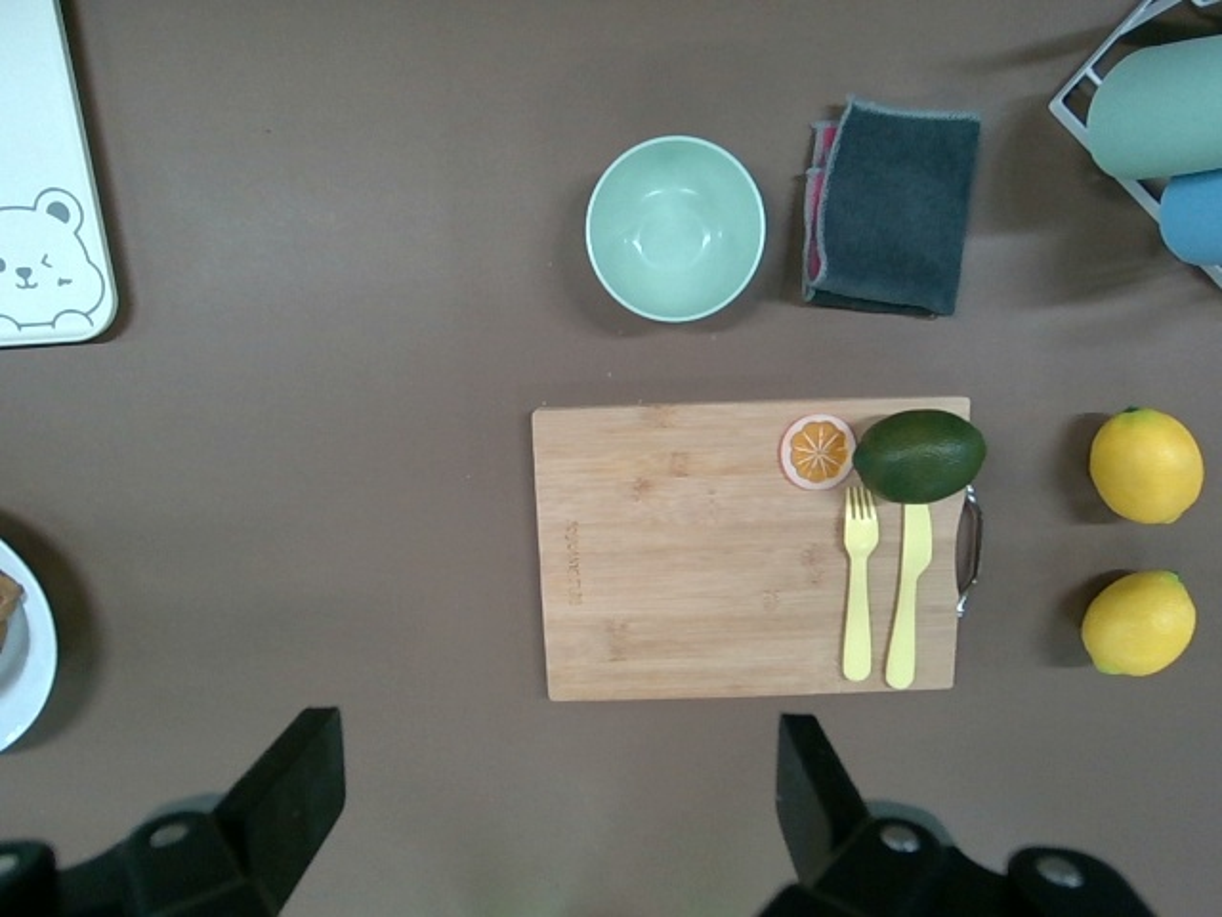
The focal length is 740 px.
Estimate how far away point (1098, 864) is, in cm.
9.7
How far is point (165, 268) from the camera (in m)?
0.55
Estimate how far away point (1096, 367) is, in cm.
55.5
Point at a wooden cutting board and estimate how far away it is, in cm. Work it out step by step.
Pixel: (707, 556)
Opposite edges: (750, 404), (759, 694)
Size in the image = sqrt((759 - 750)**2 + (694 - 404)**2) = 290 px
Actual size ~ 23.5 cm
Depth = focal length * actual size / size in the image = 740 * 23.5 / 290 = 60.0 cm
